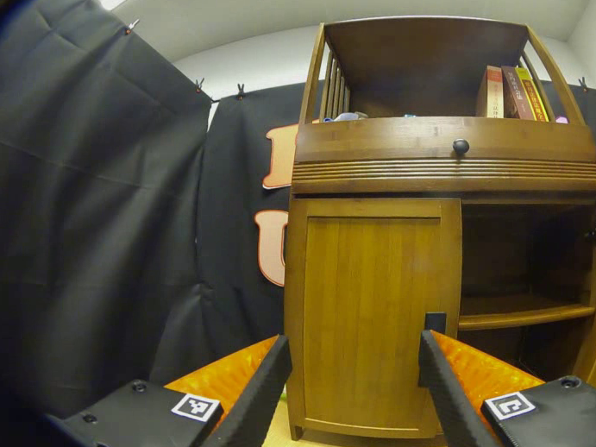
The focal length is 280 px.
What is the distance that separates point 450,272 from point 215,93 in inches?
61.84

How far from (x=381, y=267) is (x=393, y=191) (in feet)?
0.421

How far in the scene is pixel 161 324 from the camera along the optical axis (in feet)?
2.759

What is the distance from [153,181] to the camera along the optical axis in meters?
0.931

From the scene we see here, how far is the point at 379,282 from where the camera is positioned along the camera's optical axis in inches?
14.75

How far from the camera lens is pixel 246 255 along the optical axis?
1051 millimetres

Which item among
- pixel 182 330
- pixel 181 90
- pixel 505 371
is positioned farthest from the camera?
pixel 181 90

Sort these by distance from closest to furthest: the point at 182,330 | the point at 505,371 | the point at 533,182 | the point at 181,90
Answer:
1. the point at 505,371
2. the point at 533,182
3. the point at 182,330
4. the point at 181,90

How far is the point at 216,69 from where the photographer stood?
5.076 feet

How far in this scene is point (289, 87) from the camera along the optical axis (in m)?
1.168

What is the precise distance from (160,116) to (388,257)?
3.551ft

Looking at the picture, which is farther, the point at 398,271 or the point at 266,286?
the point at 266,286

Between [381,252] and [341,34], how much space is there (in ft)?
2.279

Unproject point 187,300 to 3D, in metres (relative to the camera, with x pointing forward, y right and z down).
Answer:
(0.961, -0.432, 0.329)

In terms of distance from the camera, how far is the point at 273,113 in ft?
3.751

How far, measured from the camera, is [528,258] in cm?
55.0

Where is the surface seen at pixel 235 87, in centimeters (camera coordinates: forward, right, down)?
(134.1, -38.1, -84.0)

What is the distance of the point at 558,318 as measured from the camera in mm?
248

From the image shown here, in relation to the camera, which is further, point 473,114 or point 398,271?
point 473,114

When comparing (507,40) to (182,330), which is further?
(182,330)

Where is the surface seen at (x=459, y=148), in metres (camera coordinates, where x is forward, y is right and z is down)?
(0.355, 0.243, -0.131)

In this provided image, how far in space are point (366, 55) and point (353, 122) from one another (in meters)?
0.464

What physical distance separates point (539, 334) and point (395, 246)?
0.526 m
